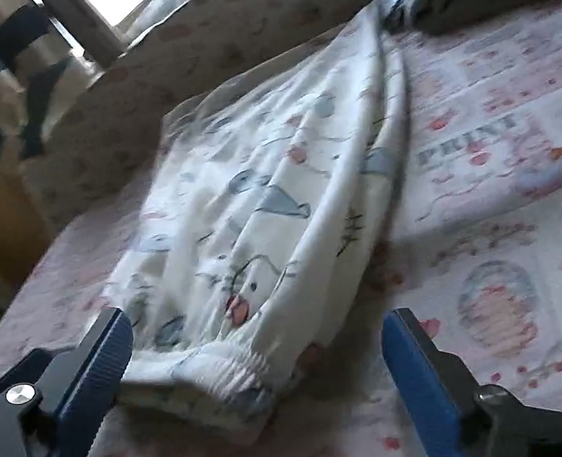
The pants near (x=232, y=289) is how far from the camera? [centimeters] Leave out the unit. 16
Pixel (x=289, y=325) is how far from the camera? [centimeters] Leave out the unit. 13
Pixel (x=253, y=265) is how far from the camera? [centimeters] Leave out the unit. 16
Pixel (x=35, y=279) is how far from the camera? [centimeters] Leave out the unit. 51
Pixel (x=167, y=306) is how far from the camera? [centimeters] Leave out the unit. 18
